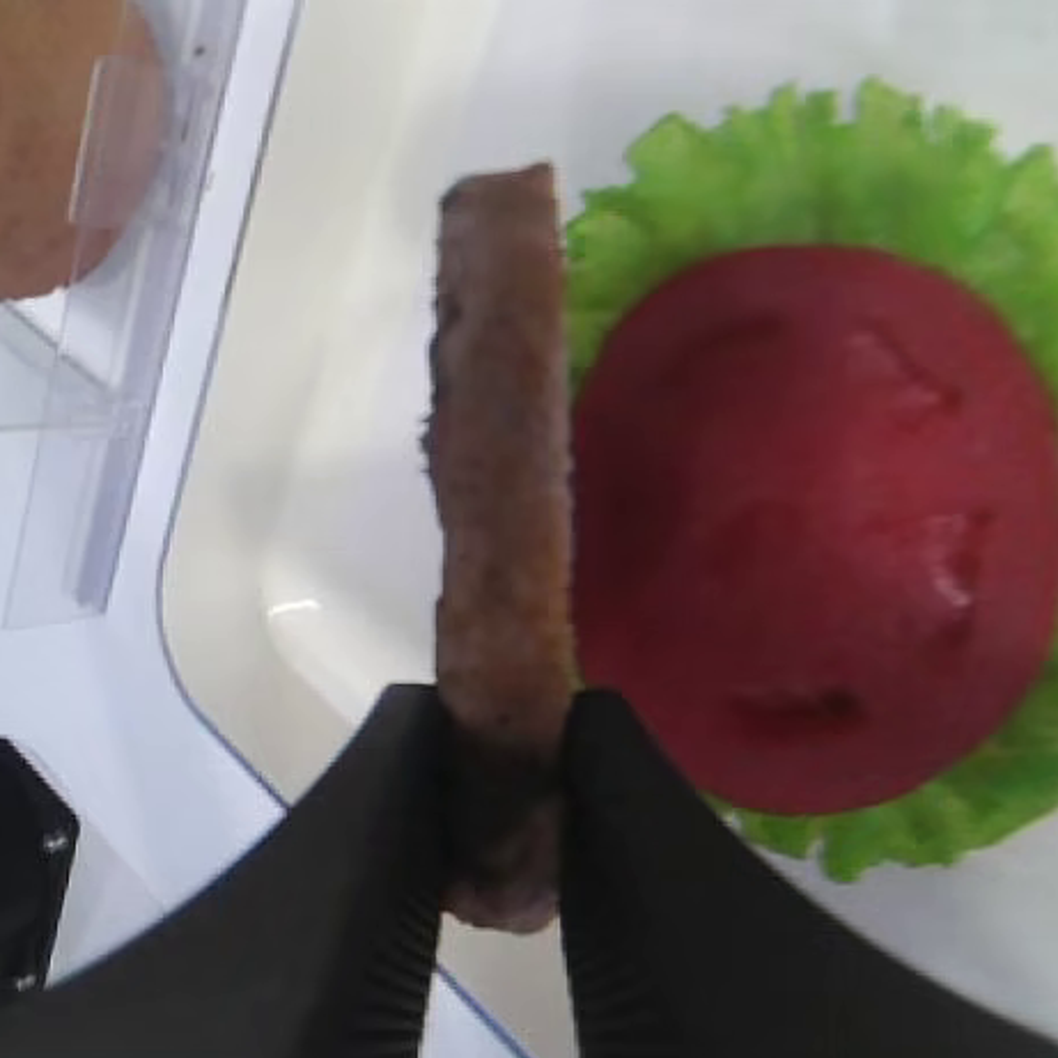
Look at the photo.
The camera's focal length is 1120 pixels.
Q1. What are the coordinates, in centimetres, of the rough brown meat patty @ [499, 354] in a camera-centered frame with axes x right, y up, z backward?
A1. (-0.2, 1.6, -10.9)

Q2. Write the position of the red tomato slice relative to the camera as x, y, z, in centimetres, using the axes x right, y up, z backward.
A2. (4.2, 0.9, -15.5)

